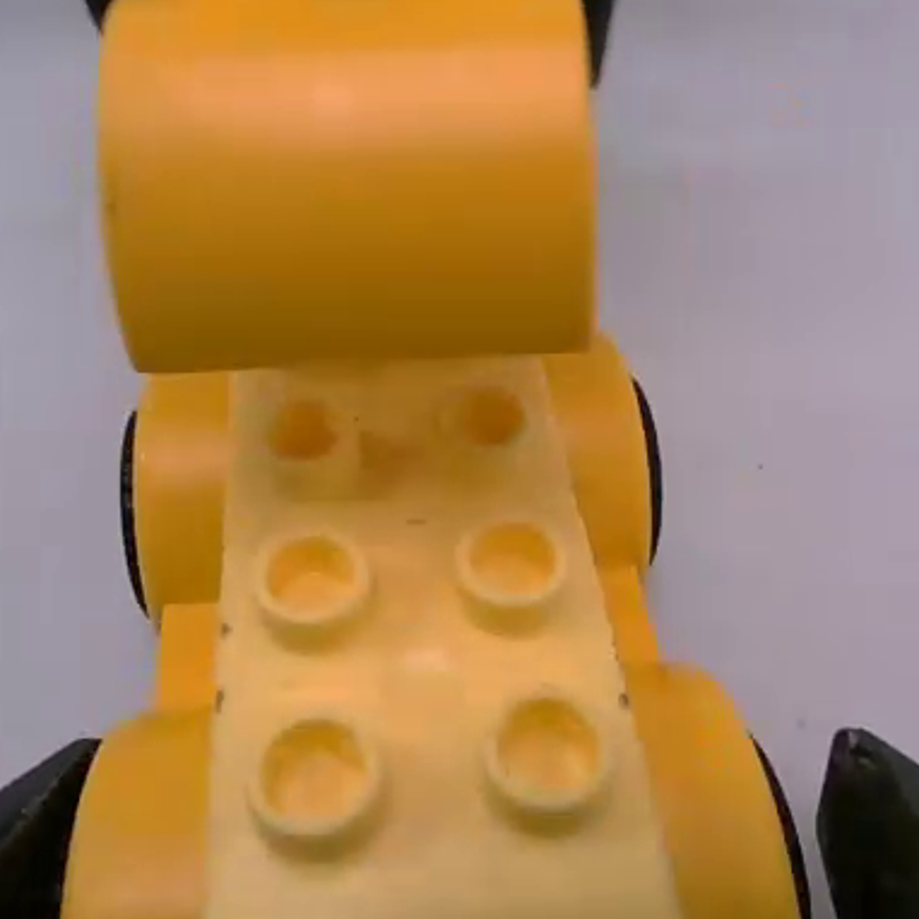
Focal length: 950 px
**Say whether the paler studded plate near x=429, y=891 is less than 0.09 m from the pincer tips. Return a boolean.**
true

